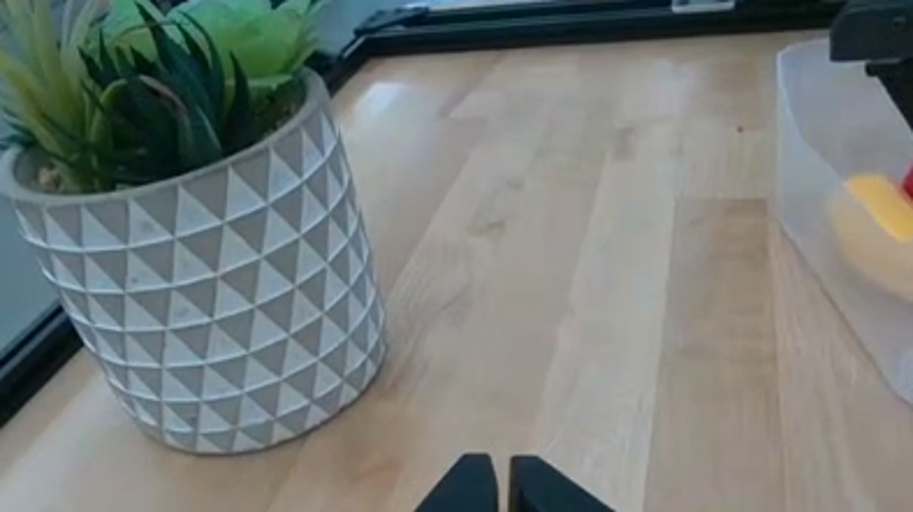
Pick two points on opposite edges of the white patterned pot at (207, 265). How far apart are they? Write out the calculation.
Physical size: about 12.3 cm
Opposite edges: (71, 316), (367, 240)
Apparent size = sqrt((367 - 71)^2 + (316 - 240)^2) = 306 px
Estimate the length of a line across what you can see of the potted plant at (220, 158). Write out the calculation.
Physical size: about 12.1 cm
Opposite edges: (33, 247), (328, 107)
Apparent size = sqrt((328 - 33)^2 + (247 - 107)^2) = 327 px
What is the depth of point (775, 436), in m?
0.29
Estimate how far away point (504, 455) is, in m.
0.31
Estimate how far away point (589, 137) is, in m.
0.52
